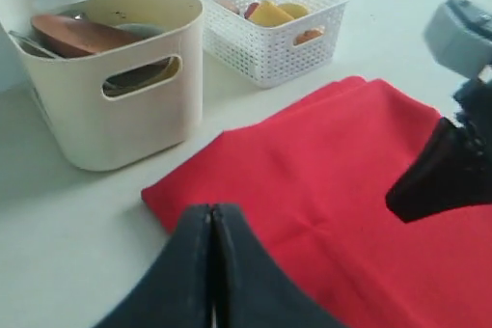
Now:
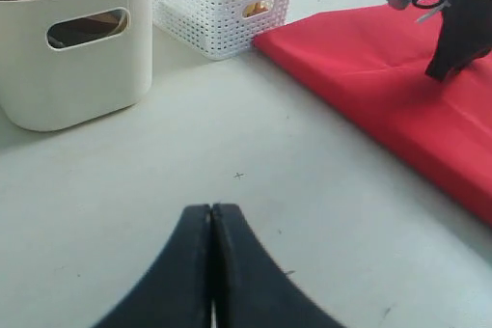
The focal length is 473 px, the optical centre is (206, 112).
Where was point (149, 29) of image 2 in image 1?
[199, 70]
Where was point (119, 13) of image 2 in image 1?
[170, 58]
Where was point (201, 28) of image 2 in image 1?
[250, 57]
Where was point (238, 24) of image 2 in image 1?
[288, 53]
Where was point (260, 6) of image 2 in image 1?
[311, 33]
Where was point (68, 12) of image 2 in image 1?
[123, 64]
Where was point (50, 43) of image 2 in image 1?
[105, 91]
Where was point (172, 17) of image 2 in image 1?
[220, 44]
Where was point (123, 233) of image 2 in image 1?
hidden
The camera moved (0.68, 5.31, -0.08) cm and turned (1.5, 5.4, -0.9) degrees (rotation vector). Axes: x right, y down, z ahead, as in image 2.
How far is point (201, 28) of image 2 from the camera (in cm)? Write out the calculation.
In image 1: (250, 57)
Lens distortion: small
With the camera's turn undone = (250, 57) rotated by (-1.5, -5.4, 0.9) degrees = (206, 70)
Parallax in y = 70 − 28 = 42 px
Pixels from centre = 70 − 112 = -42 px
Depth = (focal length × move down − pixels from centre × move ahead) ÷ parallax = (473 × 5.31 − (-42) × (-0.08)) ÷ 42 = (2511.63 − 3.36) ÷ 42 = 2508.27 ÷ 42 = 59.7 cm
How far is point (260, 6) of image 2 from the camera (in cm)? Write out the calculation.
In image 1: (311, 33)
Lens distortion: small
With the camera's turn undone = (311, 33) rotated by (-1.5, -5.4, 0.9) degrees = (266, 48)
Parallax in y = 48 − 6 = 42 px
Pixels from centre = 48 − 112 = -64 px
Depth = (focal length × move down − pixels from centre × move ahead) ÷ parallax = (473 × 5.31 − (-64) × (-0.08)) ÷ 42 = (2511.63 − 5.12) ÷ 42 = 2506.51 ÷ 42 = 59.7 cm
